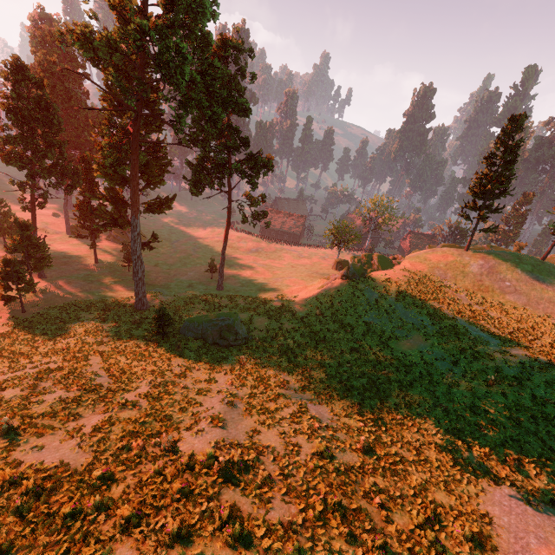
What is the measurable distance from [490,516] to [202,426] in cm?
1229

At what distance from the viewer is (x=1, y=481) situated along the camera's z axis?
918 cm

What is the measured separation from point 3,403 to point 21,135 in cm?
2940

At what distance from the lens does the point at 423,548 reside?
896 cm

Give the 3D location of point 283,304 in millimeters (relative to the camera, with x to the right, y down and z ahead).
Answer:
(701, 3399, 34531)

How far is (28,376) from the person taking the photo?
55.4ft

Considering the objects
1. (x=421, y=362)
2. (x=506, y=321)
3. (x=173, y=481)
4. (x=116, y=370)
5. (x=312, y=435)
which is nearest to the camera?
(x=173, y=481)

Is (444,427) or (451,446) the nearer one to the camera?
(451,446)

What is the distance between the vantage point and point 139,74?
81.9 feet

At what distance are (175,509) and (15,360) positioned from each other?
66.3ft

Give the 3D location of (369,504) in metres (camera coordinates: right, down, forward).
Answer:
(3.45, 8.47, 10.36)

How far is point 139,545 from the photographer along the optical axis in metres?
7.59

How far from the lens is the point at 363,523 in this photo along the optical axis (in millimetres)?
9383

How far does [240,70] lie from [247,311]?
86.1 feet

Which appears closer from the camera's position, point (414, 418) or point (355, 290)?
point (414, 418)

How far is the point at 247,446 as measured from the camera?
12.4 metres

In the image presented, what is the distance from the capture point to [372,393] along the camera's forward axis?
19250mm

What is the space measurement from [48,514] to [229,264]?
48457mm

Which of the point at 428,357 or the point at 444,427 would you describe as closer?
the point at 444,427

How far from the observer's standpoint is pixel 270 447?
12.6 meters

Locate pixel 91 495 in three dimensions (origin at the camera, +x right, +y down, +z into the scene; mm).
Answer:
(-5959, 6987, 8891)

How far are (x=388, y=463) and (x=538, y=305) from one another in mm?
28822

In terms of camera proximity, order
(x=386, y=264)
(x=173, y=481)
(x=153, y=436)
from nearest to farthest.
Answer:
(x=173, y=481) → (x=153, y=436) → (x=386, y=264)
